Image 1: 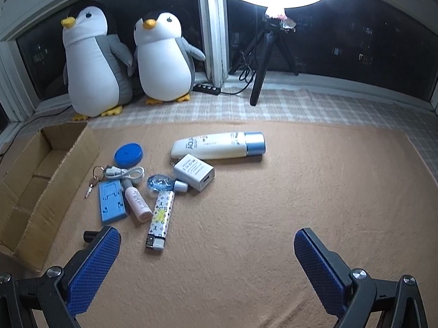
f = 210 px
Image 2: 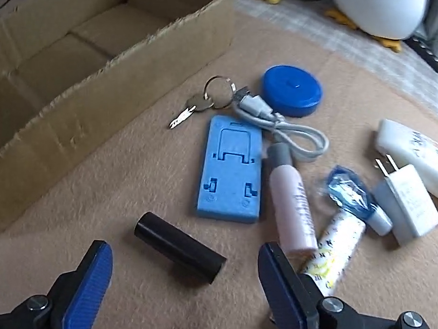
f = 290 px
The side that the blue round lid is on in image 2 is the right.
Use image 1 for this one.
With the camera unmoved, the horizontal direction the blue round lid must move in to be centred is right.
